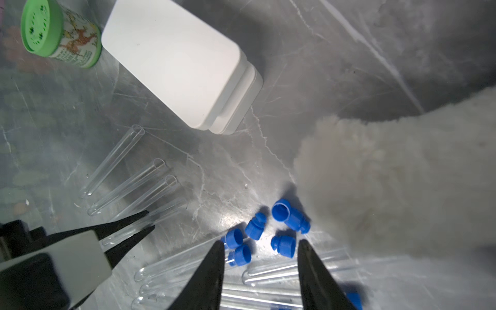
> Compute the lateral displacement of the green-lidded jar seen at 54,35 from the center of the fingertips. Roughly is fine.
left: 24 centimetres
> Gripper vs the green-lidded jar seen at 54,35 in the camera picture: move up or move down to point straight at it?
up
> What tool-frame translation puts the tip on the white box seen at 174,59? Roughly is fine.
left: 7 centimetres, up: 9 centimetres and forward: 9 centimetres
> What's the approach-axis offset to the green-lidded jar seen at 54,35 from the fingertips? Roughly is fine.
~18 centimetres
